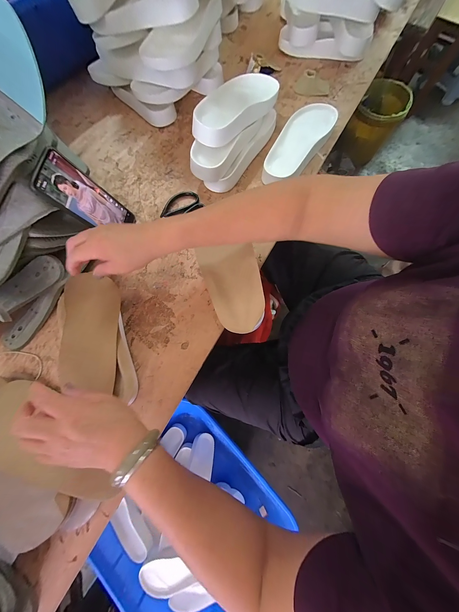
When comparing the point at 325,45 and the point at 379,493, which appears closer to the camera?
the point at 379,493

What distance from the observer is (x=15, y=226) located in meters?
0.321

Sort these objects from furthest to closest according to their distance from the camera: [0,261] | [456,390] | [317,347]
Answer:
[317,347]
[0,261]
[456,390]

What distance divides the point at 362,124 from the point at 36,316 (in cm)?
161.3

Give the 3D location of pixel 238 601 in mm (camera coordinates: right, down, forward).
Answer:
(9, 305, 217)

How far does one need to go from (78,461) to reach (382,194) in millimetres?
457

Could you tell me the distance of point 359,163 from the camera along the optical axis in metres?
1.328

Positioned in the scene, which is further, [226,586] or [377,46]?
[377,46]

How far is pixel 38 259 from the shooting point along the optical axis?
367 mm

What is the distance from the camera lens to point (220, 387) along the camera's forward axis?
516mm

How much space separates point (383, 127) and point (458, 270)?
1.435 meters

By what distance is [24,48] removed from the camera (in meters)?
0.247

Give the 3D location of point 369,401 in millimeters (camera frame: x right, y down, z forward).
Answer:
(142, 97, 213)

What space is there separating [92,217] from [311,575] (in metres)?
0.548

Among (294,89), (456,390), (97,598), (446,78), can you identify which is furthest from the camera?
(446,78)

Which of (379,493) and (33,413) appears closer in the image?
(379,493)

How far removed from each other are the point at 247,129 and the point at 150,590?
49.41 inches

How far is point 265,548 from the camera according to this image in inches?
9.55

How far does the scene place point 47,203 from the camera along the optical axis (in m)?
0.321

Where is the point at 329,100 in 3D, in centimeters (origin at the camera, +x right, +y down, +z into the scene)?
(25.1, -51.4, 52.7)

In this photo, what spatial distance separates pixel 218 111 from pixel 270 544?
685mm

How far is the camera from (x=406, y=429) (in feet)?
0.609

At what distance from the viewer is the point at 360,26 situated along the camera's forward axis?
0.506 m
